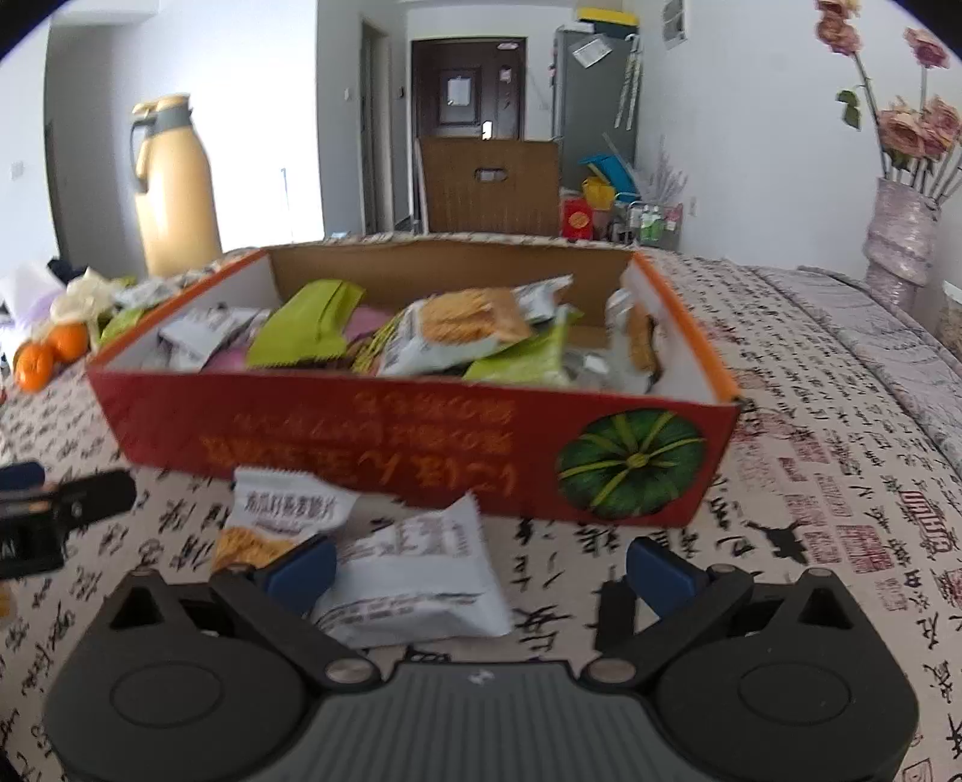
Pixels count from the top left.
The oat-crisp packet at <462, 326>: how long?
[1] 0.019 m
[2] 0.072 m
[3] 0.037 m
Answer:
2
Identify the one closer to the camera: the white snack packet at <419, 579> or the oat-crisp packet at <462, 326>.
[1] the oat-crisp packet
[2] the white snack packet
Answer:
2
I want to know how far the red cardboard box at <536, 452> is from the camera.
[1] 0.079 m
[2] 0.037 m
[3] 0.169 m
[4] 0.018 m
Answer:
3
